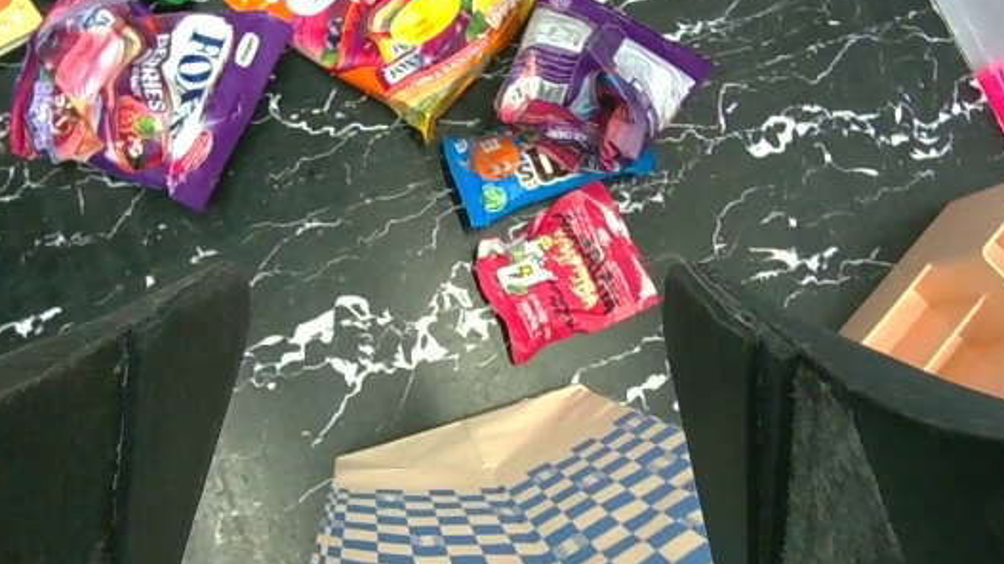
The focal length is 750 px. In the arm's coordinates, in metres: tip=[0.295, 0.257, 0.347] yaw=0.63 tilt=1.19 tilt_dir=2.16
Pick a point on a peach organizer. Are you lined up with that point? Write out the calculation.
Peach organizer: pixel (982, 307)
Spot straight below the gripper: (416, 378)
Offset right in the picture ≈ 0.343 m
Offset up in the picture ≈ 0.037 m
Picture right, in the arm's axes = (cos(yaw), sin(yaw)) = (cos(0.63), sin(0.63)) = (0.808, 0.589)
Picture up, in the arm's axes = (-sin(yaw), cos(yaw)) = (-0.589, 0.808)
Move = offset right · picture right + offset up · picture up = 0.343 · (0.808, 0.589) + 0.037 · (-0.589, 0.808) = (0.255, 0.232) m
Target = tip + move = (0.295, 0.257) + (0.255, 0.232) = (0.550, 0.489) m
Distance to move = √(0.255² + 0.232²) = 0.345 m
Lined up (within 0.02 m)? 0.345 ≥ 0.02, so no
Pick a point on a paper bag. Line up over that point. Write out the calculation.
Paper bag: pixel (542, 517)
Spot straight below the gripper: (416, 378)
Offset right in the picture ≈ 0.043 m
Offset up in the picture ≈ -0.061 m
Picture right, in the arm's axes = (cos(yaw), sin(yaw)) = (cos(0.63), sin(0.63)) = (0.808, 0.589)
Picture up, in the arm's axes = (-sin(yaw), cos(yaw)) = (-0.589, 0.808)
Move = offset right · picture right + offset up · picture up = 0.043 · (0.808, 0.589) + (-0.061) · (-0.589, 0.808) = (0.071, -0.024) m
Target = tip + move = (0.295, 0.257) + (0.071, -0.024) = (0.366, 0.233) m
Distance to move = √(0.071² + (-0.024)²) = 0.075 m
Lined up to begin with (within 0.02 m)? 0.075 ≥ 0.02, so no
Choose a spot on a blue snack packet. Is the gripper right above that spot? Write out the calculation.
Blue snack packet: pixel (503, 174)
Spot straight below the gripper: (416, 378)
Offset right in the picture ≈ 0.051 m
Offset up in the picture ≈ 0.124 m
Picture right, in the arm's axes = (cos(yaw), sin(yaw)) = (cos(0.63), sin(0.63)) = (0.808, 0.589)
Picture up, in the arm's axes = (-sin(yaw), cos(yaw)) = (-0.589, 0.808)
Move = offset right · picture right + offset up · picture up = 0.051 · (0.808, 0.589) + 0.124 · (-0.589, 0.808) = (-0.032, 0.130) m
Target = tip + move = (0.295, 0.257) + (-0.032, 0.130) = (0.263, 0.387) m
Distance to move = √((-0.032)² + 0.130²) = 0.134 m
Lined up (within 0.02 m)? 0.134 ≥ 0.02, so no
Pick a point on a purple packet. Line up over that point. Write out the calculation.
Purple packet: pixel (597, 84)
Spot straight below the gripper: (416, 378)
Offset right in the picture ≈ 0.102 m
Offset up in the picture ≈ 0.167 m
Picture right, in the arm's axes = (cos(yaw), sin(yaw)) = (cos(0.63), sin(0.63)) = (0.808, 0.589)
Picture up, in the arm's axes = (-sin(yaw), cos(yaw)) = (-0.589, 0.808)
Move = offset right · picture right + offset up · picture up = 0.102 · (0.808, 0.589) + 0.167 · (-0.589, 0.808) = (-0.016, 0.195) m
Target = tip + move = (0.295, 0.257) + (-0.016, 0.195) = (0.279, 0.452) m
Distance to move = √((-0.016)² + 0.195²) = 0.196 m
Lined up to begin with (within 0.02 m)? 0.196 ≥ 0.02, so no
